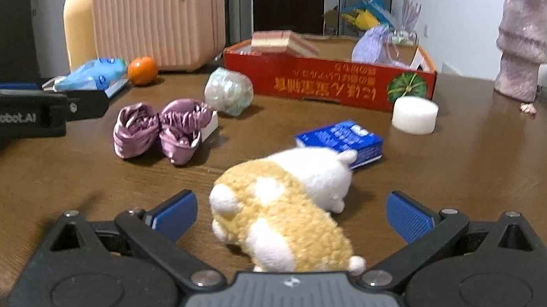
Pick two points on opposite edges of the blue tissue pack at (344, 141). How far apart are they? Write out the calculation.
Real size ≈ 7.5 cm
Edge pixels: (315, 129), (381, 156)
Size in the image = √((381 − 315)² + (156 − 129)²) = 71 px
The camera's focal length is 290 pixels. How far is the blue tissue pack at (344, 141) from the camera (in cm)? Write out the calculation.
Distance from the camera = focal length × real size / size in the image = 290 × 7.5 / 71 = 30.6 cm
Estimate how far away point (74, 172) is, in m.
0.260
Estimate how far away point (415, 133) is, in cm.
35.3
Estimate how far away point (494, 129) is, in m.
0.371
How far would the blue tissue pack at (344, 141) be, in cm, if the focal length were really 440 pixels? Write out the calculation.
Distance from the camera = focal length × real size / size in the image = 440 × 7.5 / 71 = 46.5 cm
